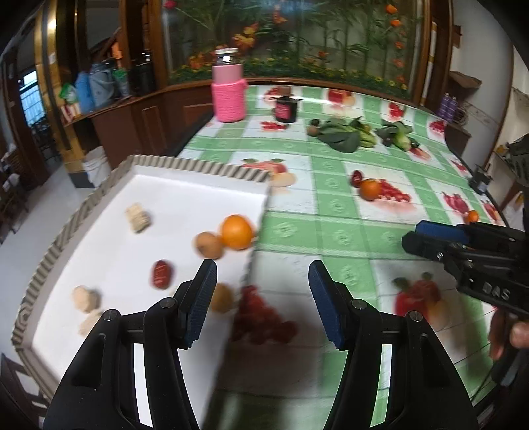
Q: If the red date near (x=161, y=274) were moved halfway toward the dark jar near (x=286, y=109), would it then be right of the dark jar near (x=286, y=109) in the camera's view?
A: no
Q: Suppose a half-photo thumbnail must exclude the red date near (x=161, y=274). Which half, left or right, should it show?
A: right
Q: Flicking between left and right images of a stereo camera here, which would appear to jump more: the dark jar near (x=286, y=109) or the red date near (x=161, y=274)?
A: the red date
